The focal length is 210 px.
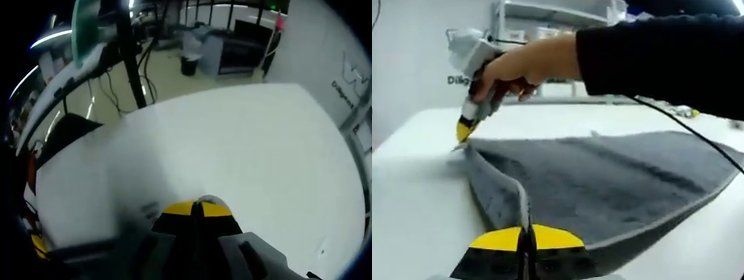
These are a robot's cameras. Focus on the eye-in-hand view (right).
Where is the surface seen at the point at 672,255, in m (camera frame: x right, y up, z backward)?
(0.113, -0.107, -0.155)

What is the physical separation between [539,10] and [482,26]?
0.818m

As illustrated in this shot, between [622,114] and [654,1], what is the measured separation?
12.413 feet

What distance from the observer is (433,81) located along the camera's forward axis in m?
2.240

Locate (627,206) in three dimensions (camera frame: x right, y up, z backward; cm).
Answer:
(7.9, -7.4, -21.8)

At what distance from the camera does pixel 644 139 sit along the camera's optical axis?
21.25 inches

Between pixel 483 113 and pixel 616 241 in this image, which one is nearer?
pixel 616 241

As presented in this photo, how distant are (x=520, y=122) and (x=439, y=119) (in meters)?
0.314

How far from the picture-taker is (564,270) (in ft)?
0.247

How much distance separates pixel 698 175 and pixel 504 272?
1.254 feet

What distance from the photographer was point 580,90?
2932 millimetres

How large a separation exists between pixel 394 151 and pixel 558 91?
8.377 ft

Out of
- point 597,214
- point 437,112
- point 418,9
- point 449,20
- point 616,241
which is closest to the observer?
point 616,241

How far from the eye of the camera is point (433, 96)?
7.505 ft

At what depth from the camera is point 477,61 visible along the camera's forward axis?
0.971ft

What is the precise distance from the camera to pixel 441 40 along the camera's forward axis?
217.1cm

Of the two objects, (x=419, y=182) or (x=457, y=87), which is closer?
(x=419, y=182)

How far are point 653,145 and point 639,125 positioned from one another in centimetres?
28.2

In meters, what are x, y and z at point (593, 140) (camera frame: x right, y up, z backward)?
(0.086, -0.001, -0.501)

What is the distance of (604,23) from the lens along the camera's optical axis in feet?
8.588

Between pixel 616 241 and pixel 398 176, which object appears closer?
pixel 616 241

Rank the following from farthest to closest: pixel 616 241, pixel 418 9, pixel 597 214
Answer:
pixel 418 9 → pixel 597 214 → pixel 616 241

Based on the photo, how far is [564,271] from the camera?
75 millimetres
